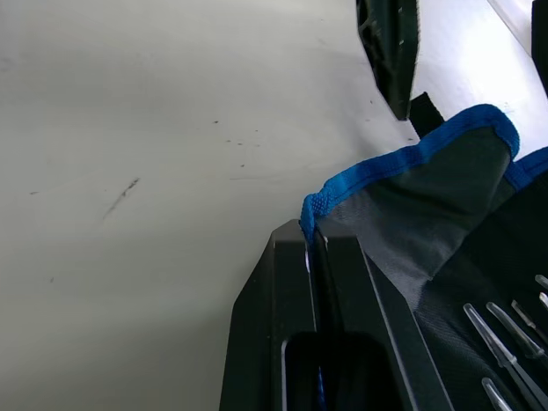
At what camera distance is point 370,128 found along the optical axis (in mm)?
171

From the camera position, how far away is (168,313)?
0.321 ft

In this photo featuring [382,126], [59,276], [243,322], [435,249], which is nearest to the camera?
[243,322]

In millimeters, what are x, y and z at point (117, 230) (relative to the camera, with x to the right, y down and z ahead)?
(-49, 8, 106)

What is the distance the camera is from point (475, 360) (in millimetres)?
113

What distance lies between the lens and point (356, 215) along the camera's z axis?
0.393 ft

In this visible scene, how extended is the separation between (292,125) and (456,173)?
7.3 cm

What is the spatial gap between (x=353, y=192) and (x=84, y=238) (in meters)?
0.090

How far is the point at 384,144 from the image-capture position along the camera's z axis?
0.165m

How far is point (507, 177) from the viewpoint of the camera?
152mm

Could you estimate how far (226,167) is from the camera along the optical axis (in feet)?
0.431

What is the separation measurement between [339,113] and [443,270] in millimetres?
89

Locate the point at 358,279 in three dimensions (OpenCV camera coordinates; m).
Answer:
(0.016, 0.014, 0.066)

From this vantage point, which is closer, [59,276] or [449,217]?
[59,276]

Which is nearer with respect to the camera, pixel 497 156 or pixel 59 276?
pixel 59 276

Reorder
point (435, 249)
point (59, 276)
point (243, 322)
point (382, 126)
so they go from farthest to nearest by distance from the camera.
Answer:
1. point (382, 126)
2. point (435, 249)
3. point (59, 276)
4. point (243, 322)

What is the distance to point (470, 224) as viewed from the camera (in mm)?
138

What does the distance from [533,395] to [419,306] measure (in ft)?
0.154

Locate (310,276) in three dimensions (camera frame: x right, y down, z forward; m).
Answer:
(0.007, 0.014, 0.067)

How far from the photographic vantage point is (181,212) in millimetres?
116

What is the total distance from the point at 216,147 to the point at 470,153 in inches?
4.27

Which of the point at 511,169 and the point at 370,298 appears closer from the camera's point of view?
the point at 370,298

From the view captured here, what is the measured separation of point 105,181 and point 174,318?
5.1 centimetres
